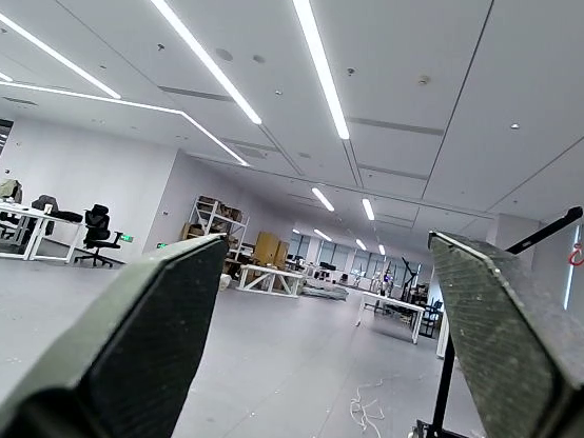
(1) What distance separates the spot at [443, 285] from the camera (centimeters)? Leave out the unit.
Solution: 9.0
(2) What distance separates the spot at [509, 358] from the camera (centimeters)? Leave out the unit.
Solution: 5.8
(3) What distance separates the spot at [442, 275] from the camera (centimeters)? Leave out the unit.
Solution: 8.9
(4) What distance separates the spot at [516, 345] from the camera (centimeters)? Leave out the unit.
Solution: 5.7
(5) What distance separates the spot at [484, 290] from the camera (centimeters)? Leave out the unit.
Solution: 6.5
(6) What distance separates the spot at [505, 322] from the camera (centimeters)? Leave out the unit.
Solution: 5.9
